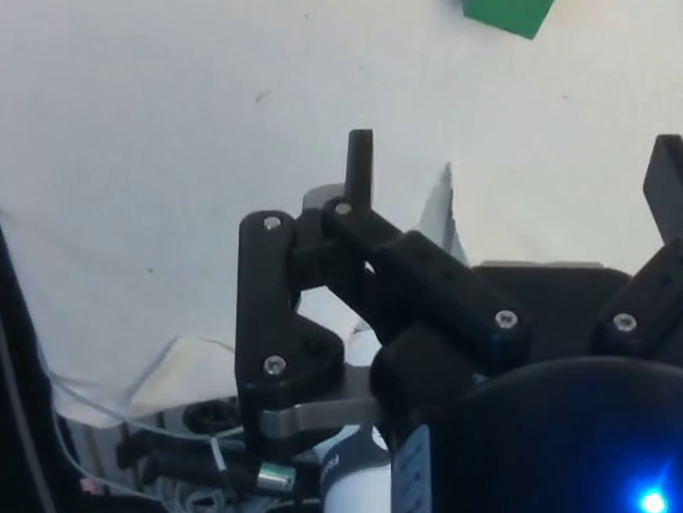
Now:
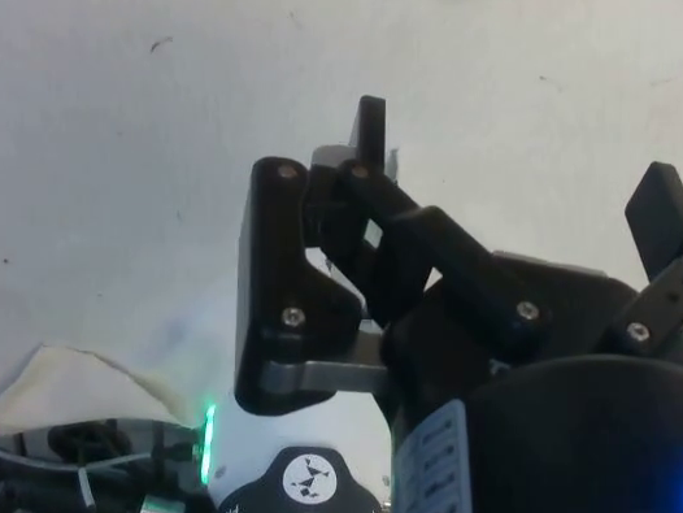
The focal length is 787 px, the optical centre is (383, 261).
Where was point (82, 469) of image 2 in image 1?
[214, 438]
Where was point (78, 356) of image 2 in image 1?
[205, 345]
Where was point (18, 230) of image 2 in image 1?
[159, 245]
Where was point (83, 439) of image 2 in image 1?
[211, 418]
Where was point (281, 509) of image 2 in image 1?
[373, 455]
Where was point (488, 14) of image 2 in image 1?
[514, 52]
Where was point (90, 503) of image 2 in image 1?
[222, 467]
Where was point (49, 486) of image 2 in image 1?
[185, 456]
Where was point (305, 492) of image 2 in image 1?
hidden
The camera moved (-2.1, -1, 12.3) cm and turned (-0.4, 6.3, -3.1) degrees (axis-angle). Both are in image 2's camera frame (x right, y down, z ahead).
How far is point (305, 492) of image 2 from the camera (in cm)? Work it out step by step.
In image 1: hidden, so can't triangulate
Estimated depth ≈ 53.2 cm
